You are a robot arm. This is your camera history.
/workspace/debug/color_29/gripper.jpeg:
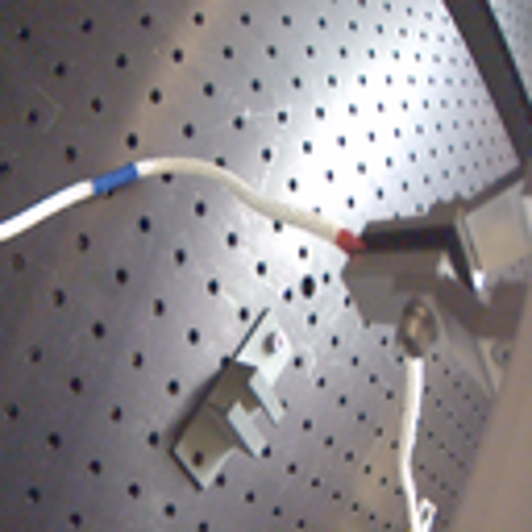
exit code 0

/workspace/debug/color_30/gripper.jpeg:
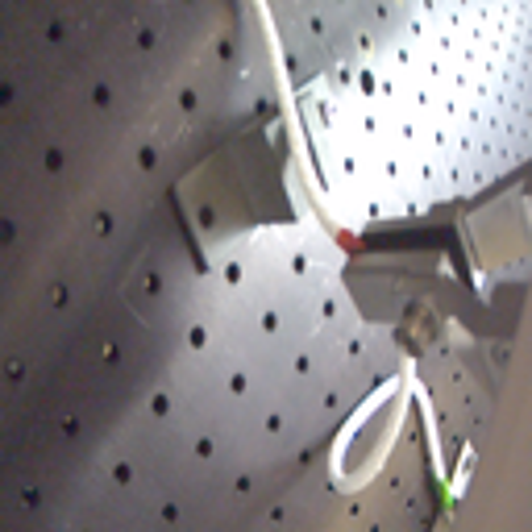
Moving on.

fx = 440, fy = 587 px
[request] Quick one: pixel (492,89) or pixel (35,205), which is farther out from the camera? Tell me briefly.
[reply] Pixel (492,89).
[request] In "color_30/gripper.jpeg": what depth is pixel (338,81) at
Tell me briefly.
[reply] About 19.9 cm from the camera.
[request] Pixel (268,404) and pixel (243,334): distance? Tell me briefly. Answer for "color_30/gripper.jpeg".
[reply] Looks like 2.7 cm.
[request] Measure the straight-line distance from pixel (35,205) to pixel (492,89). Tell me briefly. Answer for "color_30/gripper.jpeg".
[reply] Best guess: 31.1 cm.
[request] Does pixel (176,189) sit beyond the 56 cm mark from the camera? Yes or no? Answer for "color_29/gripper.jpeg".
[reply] no
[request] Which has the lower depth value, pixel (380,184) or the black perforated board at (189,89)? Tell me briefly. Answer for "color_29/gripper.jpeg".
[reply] It's the black perforated board at (189,89).
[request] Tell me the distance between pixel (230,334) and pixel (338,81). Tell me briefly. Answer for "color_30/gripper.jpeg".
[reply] 10.3 cm
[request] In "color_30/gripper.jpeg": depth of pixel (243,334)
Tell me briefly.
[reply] It's about 17.2 cm away.
